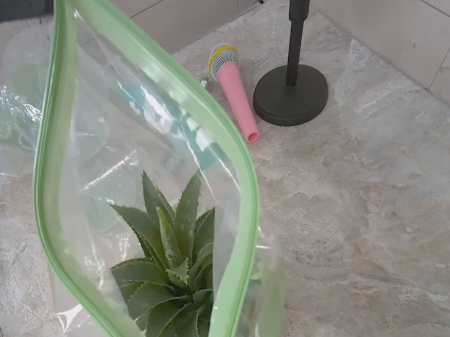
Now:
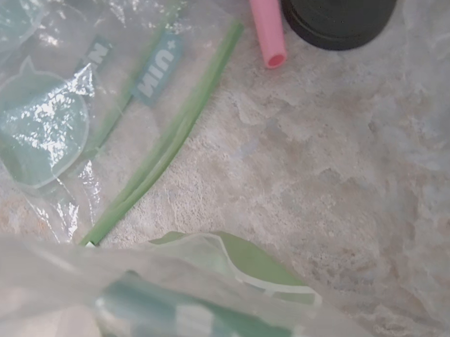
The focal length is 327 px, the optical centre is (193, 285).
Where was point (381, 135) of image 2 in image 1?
[332, 167]
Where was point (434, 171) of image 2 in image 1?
[375, 182]
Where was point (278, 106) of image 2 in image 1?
[258, 162]
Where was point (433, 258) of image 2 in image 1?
[386, 236]
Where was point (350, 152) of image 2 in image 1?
[312, 180]
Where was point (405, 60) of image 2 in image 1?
[342, 123]
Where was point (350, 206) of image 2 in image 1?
[317, 213]
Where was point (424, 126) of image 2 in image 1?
[362, 157]
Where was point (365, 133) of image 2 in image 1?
[321, 168]
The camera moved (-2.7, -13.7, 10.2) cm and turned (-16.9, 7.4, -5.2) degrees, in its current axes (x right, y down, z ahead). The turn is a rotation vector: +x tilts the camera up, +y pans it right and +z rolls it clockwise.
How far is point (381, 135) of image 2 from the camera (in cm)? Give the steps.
In image 1: (332, 167)
Lens distortion: small, but non-square pixels can throw off triangulation
Estimated depth ≈ 33.1 cm
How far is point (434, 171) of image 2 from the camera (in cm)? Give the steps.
In image 1: (375, 182)
Lens distortion: small, but non-square pixels can throw off triangulation
Estimated depth ≈ 32.4 cm
